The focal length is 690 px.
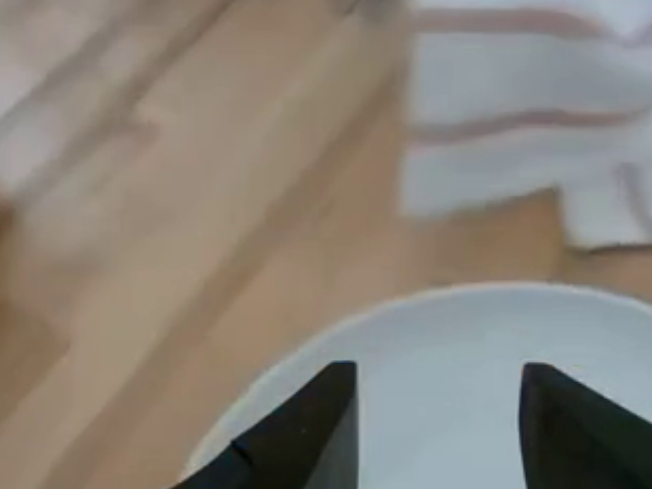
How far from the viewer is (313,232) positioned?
269 mm

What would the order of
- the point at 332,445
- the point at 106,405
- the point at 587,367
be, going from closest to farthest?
the point at 332,445 < the point at 587,367 < the point at 106,405

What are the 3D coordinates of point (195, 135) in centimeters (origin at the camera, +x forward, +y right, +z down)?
(31.5, -5.9, -4.9)

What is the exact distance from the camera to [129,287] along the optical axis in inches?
10.56

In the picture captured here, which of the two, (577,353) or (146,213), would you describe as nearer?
(577,353)

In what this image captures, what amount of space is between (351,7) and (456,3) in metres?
0.176

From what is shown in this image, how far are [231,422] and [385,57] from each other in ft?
0.619

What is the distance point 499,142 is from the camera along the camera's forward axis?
0.210 m

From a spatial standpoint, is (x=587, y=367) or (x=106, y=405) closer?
(x=587, y=367)

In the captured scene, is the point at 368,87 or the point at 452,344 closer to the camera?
the point at 452,344

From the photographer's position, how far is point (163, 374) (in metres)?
0.242

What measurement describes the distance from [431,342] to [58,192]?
0.184 metres

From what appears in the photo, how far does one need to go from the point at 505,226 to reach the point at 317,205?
7.5cm

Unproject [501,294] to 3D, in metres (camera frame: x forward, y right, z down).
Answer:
(0.214, 0.056, 0.016)

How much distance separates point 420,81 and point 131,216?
0.150 meters

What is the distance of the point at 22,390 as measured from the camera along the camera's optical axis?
9.77 inches

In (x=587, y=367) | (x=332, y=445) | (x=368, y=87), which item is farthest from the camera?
(x=368, y=87)

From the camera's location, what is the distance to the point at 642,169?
0.830 feet

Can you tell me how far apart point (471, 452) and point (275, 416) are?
0.138 meters

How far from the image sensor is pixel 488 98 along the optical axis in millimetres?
197

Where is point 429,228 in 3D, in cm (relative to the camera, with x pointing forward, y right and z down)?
(26.0, 4.0, -0.6)

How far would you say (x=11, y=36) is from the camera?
0.390 meters

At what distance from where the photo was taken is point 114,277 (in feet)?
0.897
